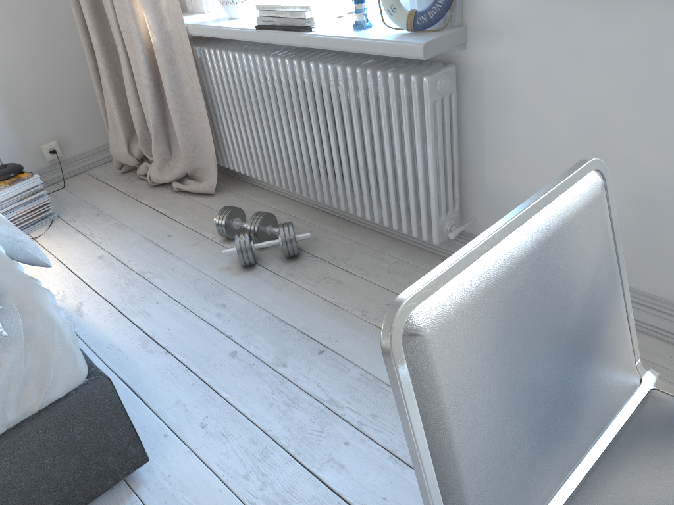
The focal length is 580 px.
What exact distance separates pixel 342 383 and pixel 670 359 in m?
0.84

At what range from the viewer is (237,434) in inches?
58.1

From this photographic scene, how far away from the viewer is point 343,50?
1723 mm

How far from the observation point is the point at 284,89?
81.9 inches

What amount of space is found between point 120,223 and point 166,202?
239mm

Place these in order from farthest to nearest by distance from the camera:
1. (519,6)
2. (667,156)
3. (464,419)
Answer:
(519,6)
(667,156)
(464,419)

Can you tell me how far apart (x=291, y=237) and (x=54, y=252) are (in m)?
1.10

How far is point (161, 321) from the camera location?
1.93 meters

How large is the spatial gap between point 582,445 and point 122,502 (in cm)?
106

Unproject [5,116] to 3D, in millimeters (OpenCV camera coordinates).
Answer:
(-1651, -734, 2908)

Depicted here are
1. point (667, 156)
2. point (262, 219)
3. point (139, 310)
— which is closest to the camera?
point (667, 156)

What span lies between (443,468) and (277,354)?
1152 mm

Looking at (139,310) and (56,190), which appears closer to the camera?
(139,310)

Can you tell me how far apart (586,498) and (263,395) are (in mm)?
994

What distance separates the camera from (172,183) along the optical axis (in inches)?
110

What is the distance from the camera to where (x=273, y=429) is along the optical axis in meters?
1.48

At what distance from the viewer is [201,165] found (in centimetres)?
270

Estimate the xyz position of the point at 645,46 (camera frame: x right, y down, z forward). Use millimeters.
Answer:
(682, -480, 1291)

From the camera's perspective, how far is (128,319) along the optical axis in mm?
1987

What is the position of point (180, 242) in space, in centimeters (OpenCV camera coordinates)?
(-64, -9, 238)

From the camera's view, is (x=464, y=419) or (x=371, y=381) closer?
(x=464, y=419)

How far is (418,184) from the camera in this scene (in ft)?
6.11

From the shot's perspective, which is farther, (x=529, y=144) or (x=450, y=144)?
(x=450, y=144)
